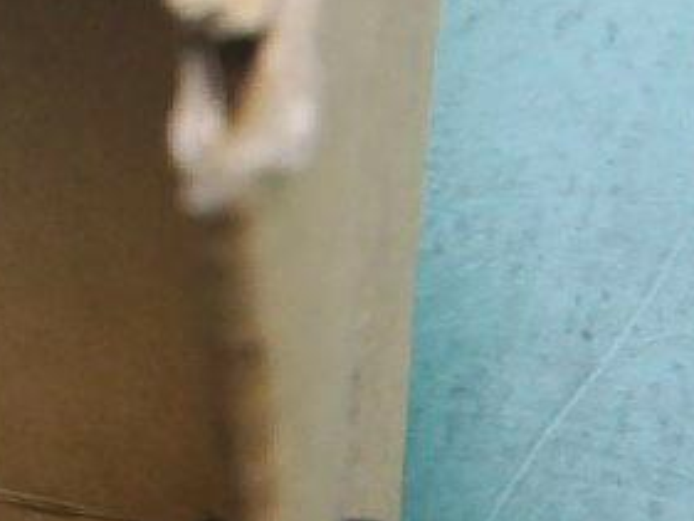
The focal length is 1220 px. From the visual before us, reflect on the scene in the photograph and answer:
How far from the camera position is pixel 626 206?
10.62 inches

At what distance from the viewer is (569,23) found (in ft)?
0.93

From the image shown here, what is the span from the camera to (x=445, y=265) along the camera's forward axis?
27.0cm

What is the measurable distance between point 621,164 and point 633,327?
3.7 cm

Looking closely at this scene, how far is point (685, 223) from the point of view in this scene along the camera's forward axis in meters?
0.27

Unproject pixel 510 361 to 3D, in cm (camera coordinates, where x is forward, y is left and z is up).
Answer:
(26.2, -3.5, -2.2)

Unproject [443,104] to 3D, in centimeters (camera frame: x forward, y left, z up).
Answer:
(28.1, -2.2, 3.5)

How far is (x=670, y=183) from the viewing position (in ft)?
0.89

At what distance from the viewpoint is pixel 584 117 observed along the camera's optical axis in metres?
0.28

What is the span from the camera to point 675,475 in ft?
0.83

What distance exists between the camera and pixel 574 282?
26.6 centimetres

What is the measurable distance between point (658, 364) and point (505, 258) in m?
0.04

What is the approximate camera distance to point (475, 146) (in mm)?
277

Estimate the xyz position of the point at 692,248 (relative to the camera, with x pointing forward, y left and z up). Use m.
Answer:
(0.266, -0.073, 0.003)
